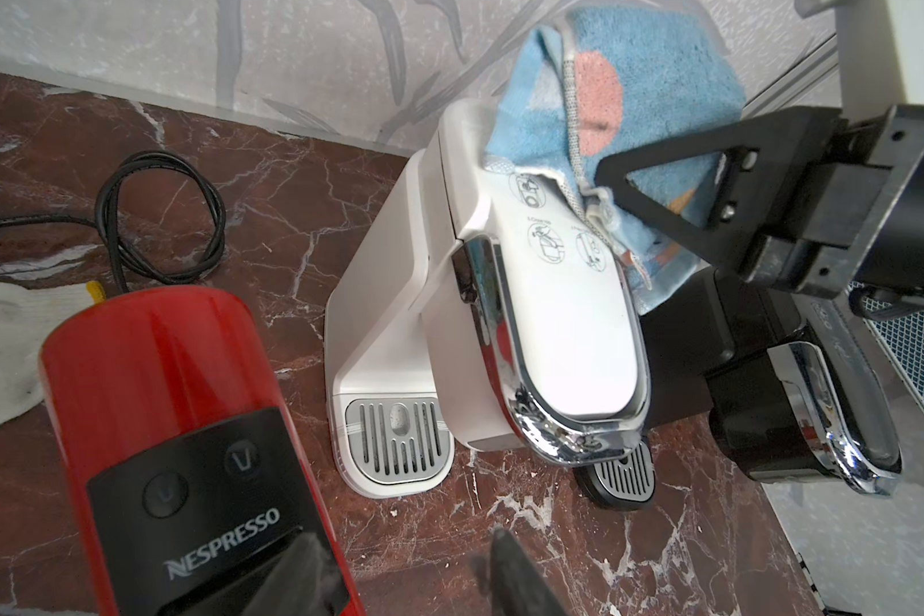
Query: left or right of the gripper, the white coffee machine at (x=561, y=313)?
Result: right
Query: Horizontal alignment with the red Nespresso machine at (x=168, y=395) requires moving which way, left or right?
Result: left
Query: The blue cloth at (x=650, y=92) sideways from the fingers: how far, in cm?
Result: right by 12.2
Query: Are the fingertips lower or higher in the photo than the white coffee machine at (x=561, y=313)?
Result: lower
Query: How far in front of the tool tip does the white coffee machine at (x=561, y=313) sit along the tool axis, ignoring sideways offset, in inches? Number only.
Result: 4.1
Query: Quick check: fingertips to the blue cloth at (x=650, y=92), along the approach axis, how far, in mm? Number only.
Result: 160
